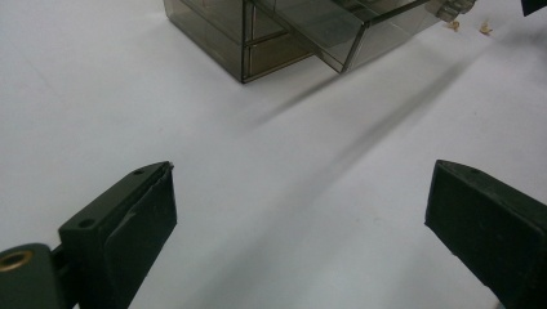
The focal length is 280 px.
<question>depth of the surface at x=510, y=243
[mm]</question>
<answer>~66 millimeters</answer>
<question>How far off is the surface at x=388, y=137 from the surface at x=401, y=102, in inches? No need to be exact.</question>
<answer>~2 inches</answer>
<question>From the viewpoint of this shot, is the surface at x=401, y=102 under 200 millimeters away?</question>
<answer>nope</answer>
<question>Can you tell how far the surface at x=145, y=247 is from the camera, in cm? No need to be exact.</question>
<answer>~7 centimeters</answer>
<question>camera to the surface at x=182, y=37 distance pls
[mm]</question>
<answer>~271 millimeters</answer>
